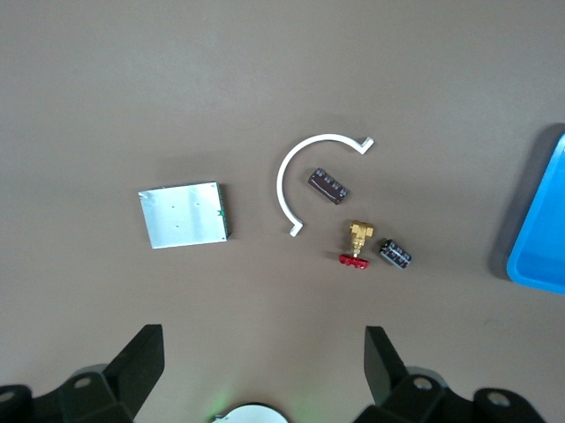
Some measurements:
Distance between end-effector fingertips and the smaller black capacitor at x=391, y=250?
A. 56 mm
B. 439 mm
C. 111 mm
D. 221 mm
B

